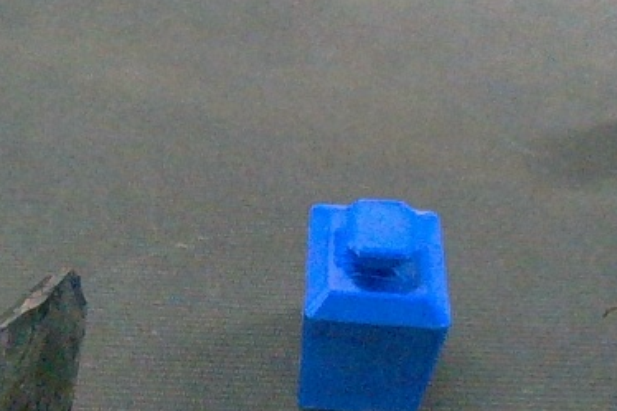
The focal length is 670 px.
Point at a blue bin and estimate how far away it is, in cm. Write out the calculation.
Pixel: (375, 325)
Endpoints: (305, 303), (451, 312)
Size in pixels = √((451 - 305)² + (312 - 303)²) = 146 px
Physical size ≈ 4.5 cm
Distance from the camera = focal length · physical size / size in pixels = 670 · 4.5 / 146 = 20.7 cm
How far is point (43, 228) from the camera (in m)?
0.310
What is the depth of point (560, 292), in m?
0.291
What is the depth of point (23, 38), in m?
0.420
